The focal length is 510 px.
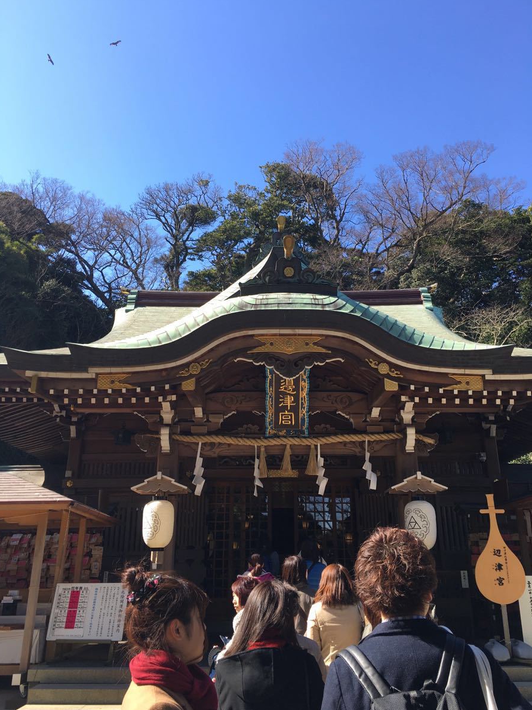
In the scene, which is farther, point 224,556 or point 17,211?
point 17,211

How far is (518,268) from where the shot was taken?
25.6 metres

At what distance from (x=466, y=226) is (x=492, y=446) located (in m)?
21.9

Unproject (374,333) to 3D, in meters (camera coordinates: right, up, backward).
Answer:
(1.39, 0.28, -6.57)

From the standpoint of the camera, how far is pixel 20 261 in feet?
77.7

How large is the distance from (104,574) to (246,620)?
264 inches

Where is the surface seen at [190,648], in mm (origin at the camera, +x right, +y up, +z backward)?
(-264, -1021, -1797)

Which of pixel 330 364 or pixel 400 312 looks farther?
pixel 400 312

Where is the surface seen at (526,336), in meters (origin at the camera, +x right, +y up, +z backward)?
(10.67, 0.77, -21.07)

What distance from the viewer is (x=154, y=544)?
644cm

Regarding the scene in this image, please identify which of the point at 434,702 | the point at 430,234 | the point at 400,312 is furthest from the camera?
the point at 430,234

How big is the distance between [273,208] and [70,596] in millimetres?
27654

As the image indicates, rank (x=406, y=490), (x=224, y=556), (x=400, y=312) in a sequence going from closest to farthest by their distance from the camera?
1. (x=406, y=490)
2. (x=224, y=556)
3. (x=400, y=312)

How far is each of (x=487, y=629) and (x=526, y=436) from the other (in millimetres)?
3345

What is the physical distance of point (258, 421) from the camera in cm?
827

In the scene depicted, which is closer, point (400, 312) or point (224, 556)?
point (224, 556)

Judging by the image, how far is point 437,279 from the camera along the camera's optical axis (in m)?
26.3

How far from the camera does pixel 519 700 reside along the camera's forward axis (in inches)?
60.4

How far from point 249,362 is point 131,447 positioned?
8.74ft

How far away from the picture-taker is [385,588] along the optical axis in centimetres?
165

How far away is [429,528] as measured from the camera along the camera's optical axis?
6.53 metres

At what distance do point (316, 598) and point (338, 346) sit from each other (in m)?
3.74

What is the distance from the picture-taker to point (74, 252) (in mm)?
30642
